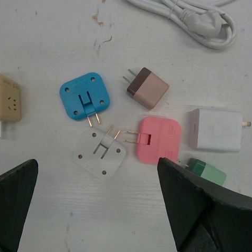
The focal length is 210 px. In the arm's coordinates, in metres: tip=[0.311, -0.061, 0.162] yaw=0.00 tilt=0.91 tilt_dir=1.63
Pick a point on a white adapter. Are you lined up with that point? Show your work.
White adapter: pixel (95, 157)
Spot straight below the gripper: (110, 152)
Offset right in the image ~ -0.020 m
Offset up in the image ~ -0.007 m
Image right, in the arm's axes = (cos(yaw), sin(yaw)) = (cos(0.00), sin(0.00)) = (1.000, 0.000)
Image up, in the arm's axes = (-sin(yaw), cos(yaw)) = (0.000, 1.000)
Move = offset right * image right + offset up * image up = -0.020 * (1.000, 0.000) + (-0.007) * (0.000, 1.000) = (-0.020, -0.007) m
Target = tip + move = (0.311, -0.061) + (-0.020, -0.007) = (0.291, -0.068) m
Length of the move = sqrt((-0.020)**2 + (-0.007)**2) = 0.021 m
Lined up (within 0.02 m)? 0.021 >= 0.02, so no
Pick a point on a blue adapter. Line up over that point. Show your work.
Blue adapter: pixel (83, 97)
Spot straight below the gripper: (110, 152)
Offset right in the image ~ -0.037 m
Offset up in the image ~ 0.077 m
Image right, in the arm's axes = (cos(yaw), sin(yaw)) = (cos(0.00), sin(0.00)) = (1.000, 0.000)
Image up, in the arm's axes = (-sin(yaw), cos(yaw)) = (0.000, 1.000)
Move = offset right * image right + offset up * image up = -0.037 * (1.000, 0.000) + 0.077 * (0.000, 1.000) = (-0.037, 0.077) m
Target = tip + move = (0.311, -0.061) + (-0.037, 0.077) = (0.274, 0.016) m
Length of the move = sqrt((-0.037)**2 + 0.077**2) = 0.085 m
Lined up before the move (within 0.02 m)? 0.085 >= 0.02, so no
